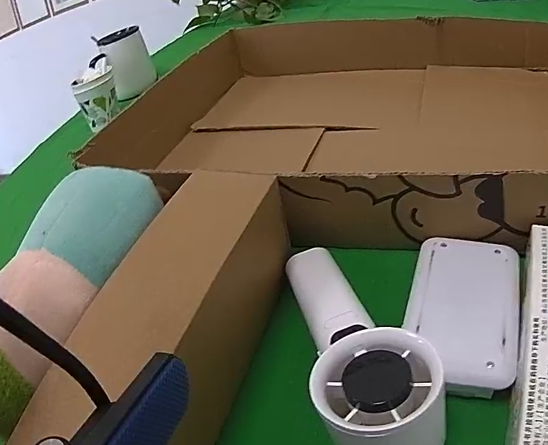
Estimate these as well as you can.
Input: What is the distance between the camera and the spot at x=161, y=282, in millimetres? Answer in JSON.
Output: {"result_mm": 219}
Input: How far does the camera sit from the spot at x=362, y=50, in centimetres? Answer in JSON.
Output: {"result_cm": 52.6}
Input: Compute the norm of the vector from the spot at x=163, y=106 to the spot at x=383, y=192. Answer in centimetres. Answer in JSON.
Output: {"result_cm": 30.9}
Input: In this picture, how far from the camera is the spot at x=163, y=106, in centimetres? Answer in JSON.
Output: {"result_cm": 47.1}
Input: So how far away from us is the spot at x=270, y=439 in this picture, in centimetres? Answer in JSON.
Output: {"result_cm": 21.3}
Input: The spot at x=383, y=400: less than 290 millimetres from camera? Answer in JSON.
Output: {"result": true}
